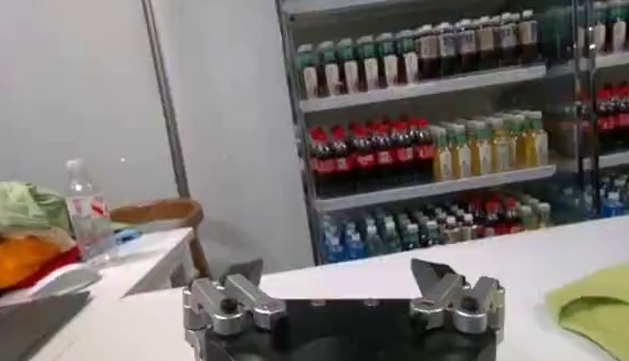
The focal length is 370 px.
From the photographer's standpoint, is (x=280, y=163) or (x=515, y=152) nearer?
(x=515, y=152)

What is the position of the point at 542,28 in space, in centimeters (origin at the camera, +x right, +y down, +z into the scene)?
(80.5, -53.9, 126.9)

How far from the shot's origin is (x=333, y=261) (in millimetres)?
1340

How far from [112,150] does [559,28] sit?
197.6 centimetres

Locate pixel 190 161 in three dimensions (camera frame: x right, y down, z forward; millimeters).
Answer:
(-625, -95, 1846)

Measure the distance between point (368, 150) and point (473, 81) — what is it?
430 mm

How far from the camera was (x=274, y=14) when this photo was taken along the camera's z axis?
1.735m

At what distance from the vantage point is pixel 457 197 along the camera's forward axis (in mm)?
1514

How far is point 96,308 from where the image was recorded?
0.567 meters

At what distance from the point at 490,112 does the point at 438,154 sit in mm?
513

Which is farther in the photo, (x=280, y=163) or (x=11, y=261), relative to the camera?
(x=280, y=163)

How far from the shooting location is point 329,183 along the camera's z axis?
134.8cm

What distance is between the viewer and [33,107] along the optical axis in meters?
1.799

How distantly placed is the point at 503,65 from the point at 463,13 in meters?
0.324

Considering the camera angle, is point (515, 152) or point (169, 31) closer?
point (515, 152)

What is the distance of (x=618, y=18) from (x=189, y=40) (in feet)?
5.761

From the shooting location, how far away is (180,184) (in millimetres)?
1845

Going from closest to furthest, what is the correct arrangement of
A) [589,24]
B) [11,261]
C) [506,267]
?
1. [506,267]
2. [11,261]
3. [589,24]

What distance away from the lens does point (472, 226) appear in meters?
1.333

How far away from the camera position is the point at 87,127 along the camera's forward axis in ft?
5.949

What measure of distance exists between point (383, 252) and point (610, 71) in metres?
1.282

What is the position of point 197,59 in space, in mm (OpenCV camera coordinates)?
(-571, -593, 1770)

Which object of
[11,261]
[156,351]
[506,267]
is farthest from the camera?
[11,261]
